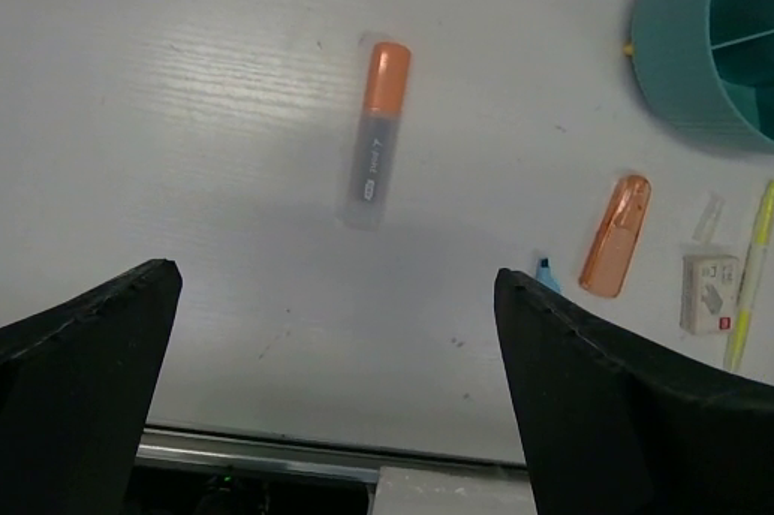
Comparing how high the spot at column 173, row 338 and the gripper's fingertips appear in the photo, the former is lower.
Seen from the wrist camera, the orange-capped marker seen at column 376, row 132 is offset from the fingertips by 0.7 inches to the right.
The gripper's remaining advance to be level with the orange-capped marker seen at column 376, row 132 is 7.5 inches.
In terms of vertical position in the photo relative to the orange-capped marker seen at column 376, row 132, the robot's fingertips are further down.
